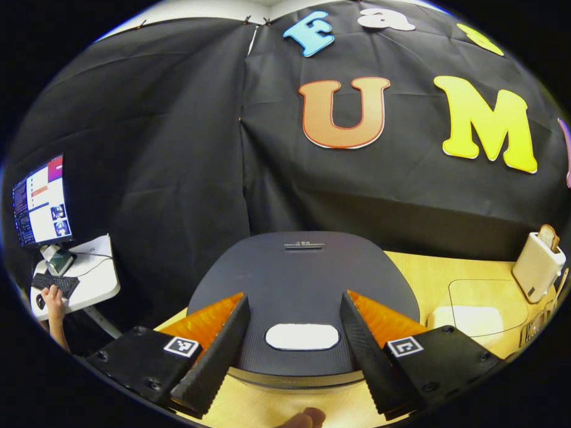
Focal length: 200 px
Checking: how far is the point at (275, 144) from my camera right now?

638 millimeters

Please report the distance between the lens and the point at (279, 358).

94 millimeters

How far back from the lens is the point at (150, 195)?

640 millimeters

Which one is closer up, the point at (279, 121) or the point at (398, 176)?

the point at (398, 176)

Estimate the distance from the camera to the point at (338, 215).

588 millimeters

